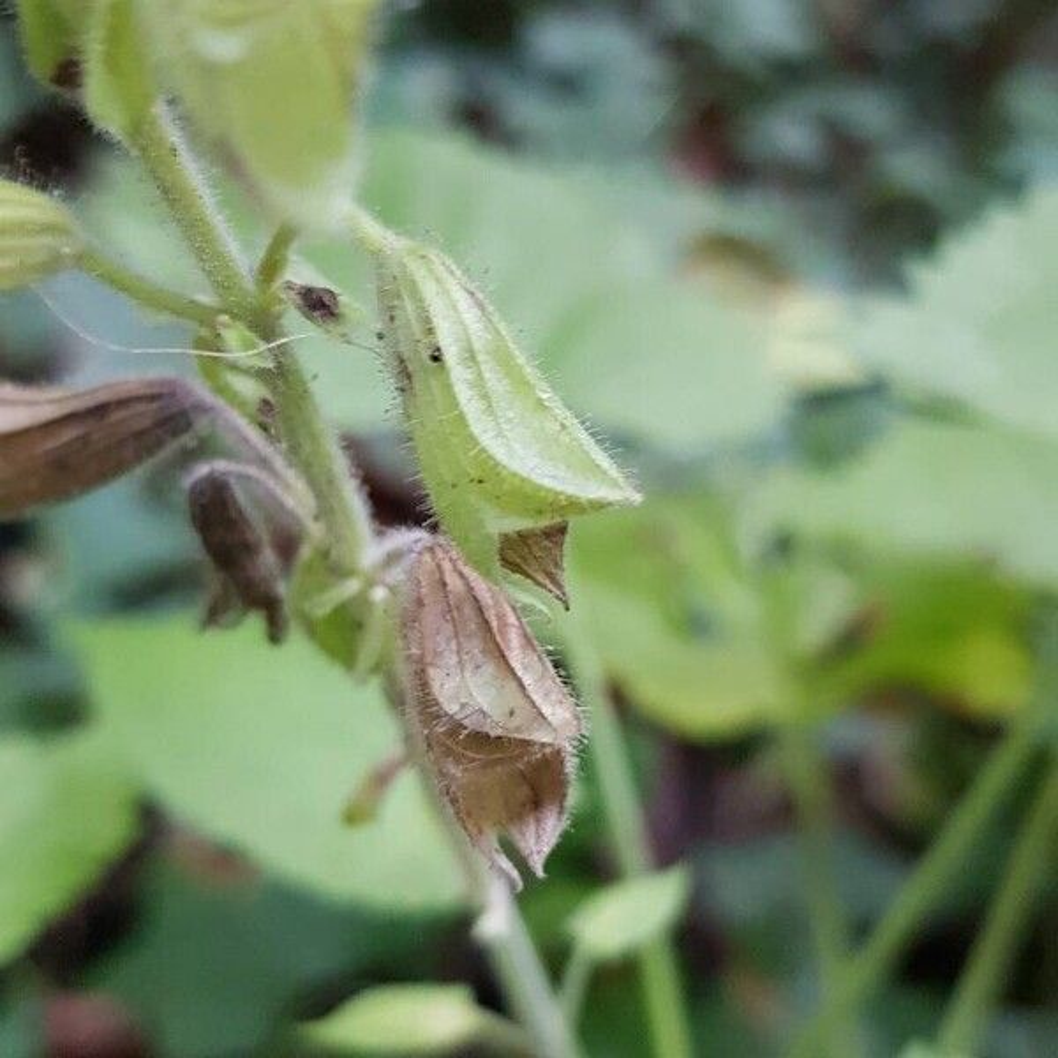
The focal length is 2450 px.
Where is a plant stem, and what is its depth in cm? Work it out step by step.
Pixel: (260, 320)
Opposite edges: (150, 115), (358, 566)
Apparent span = √((358 - 150)² + (566 - 115)²) = 497 px
Physical span ≈ 1.9 cm
Distance = focal length × physical span / apparent span = 2450 × 1.9 / 497 = 9.4 cm
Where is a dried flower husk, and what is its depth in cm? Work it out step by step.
Pixel: (487, 707)
Opposite edges: (431, 542), (540, 873)
Apparent span = √((540 - 431)² + (873 - 542)²) = 348 px
Physical span ≈ 1.3 cm
Distance = focal length × physical span / apparent span = 2450 × 1.3 / 348 = 9.2 cm
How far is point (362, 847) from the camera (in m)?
0.132
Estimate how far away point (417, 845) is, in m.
0.132
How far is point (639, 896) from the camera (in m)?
0.123
